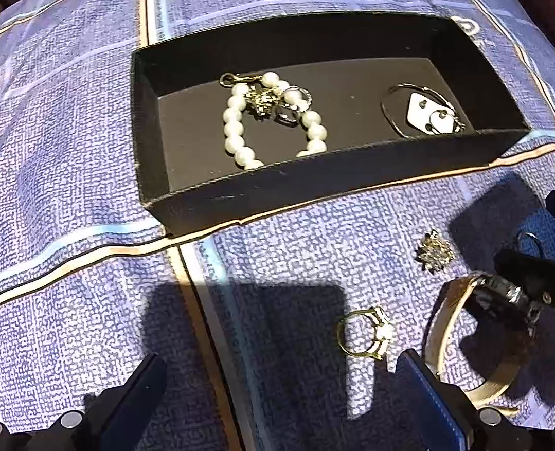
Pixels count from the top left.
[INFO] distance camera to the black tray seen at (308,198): 154mm
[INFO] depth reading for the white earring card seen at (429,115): 174mm
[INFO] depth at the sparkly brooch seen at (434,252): 147mm
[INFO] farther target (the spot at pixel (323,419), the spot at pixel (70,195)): the spot at pixel (70,195)
